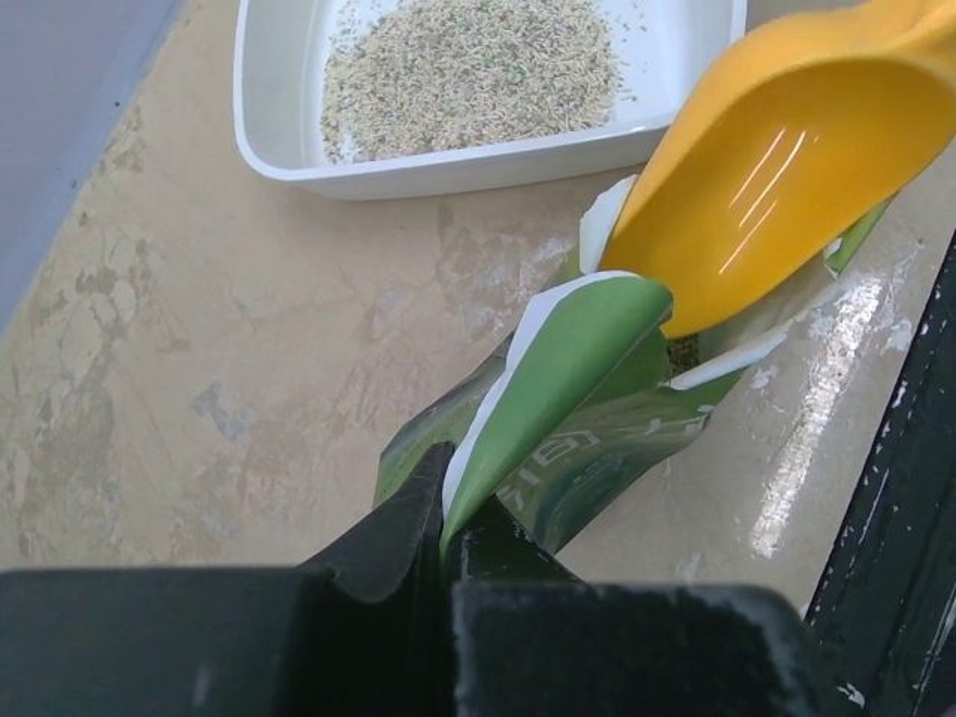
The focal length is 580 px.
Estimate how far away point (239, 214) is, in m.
0.51
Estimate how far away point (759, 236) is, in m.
0.16
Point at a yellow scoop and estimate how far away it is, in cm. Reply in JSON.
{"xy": [828, 108], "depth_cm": 13.3}
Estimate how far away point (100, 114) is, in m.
0.58
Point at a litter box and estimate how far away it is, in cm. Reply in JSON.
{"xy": [668, 41], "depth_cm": 43.8}
